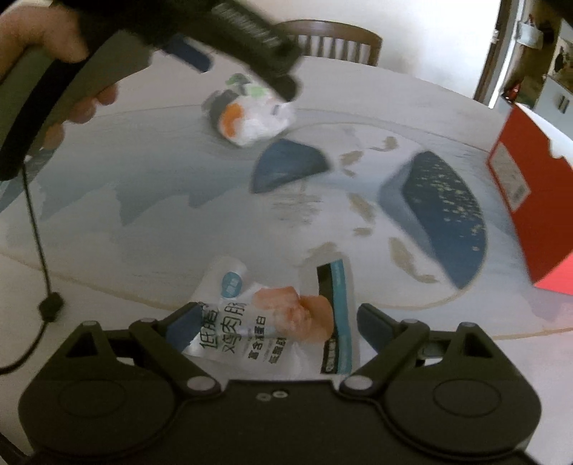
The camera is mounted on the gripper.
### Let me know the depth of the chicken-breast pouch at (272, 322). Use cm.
Close to 12.0 centimetres.

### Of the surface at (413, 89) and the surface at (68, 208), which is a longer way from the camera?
Probably the surface at (413, 89).

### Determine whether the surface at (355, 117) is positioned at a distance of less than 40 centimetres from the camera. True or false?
True

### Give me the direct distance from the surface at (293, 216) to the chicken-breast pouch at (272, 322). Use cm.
Around 9.7 centimetres.

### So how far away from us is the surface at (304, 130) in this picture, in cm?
Roughly 27.0 centimetres from the viewpoint.

